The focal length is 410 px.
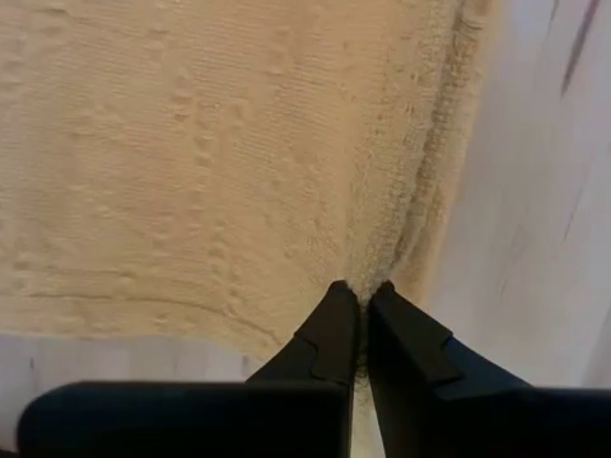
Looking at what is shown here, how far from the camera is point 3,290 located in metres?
0.172

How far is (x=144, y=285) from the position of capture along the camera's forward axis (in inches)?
6.51

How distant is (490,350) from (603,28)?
0.112m

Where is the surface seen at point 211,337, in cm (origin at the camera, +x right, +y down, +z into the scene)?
(-3.8, 4.5, 16.8)

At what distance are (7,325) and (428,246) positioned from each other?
180 mm

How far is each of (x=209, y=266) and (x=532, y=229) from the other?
0.386 ft

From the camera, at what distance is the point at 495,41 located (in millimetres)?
127

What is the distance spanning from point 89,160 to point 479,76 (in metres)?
0.140

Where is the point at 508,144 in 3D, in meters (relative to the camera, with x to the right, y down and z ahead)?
(0.067, -0.028, 0.134)

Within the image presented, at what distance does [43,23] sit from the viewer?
0.144 metres

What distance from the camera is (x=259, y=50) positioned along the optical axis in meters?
0.139

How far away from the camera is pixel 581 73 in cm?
12.5

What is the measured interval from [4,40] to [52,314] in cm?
10.7

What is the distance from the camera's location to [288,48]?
0.137 meters

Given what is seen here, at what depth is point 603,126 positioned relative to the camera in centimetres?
12.8

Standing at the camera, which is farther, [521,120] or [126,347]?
[126,347]

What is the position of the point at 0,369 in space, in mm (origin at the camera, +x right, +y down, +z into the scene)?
(-142, 65, 190)

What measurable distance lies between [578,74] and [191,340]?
0.549 feet

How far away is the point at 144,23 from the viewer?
0.464 ft
